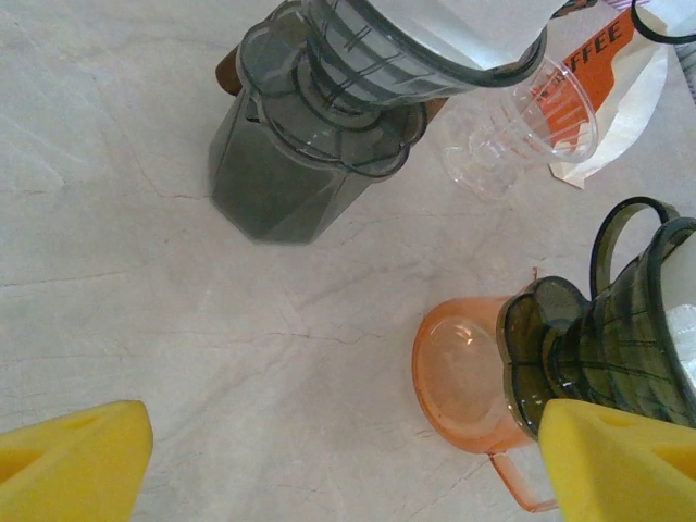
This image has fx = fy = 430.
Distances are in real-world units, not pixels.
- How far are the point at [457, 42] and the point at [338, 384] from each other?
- approx 19.7 cm
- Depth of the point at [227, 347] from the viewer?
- About 23.8 cm.
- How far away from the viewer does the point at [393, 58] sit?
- I'd estimate 12.8 cm.
